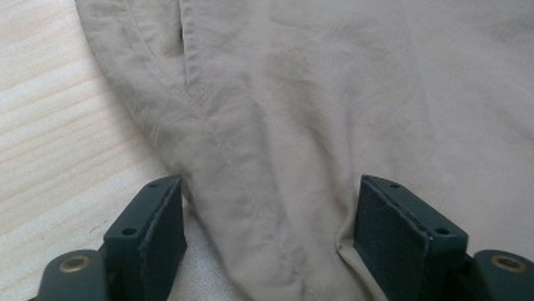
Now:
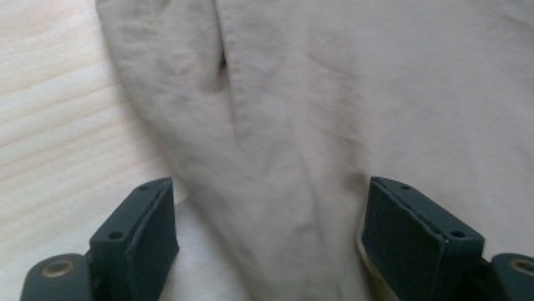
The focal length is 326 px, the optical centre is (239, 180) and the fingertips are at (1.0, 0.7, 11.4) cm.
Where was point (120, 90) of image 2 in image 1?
[99, 82]
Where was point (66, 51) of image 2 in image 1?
[48, 52]
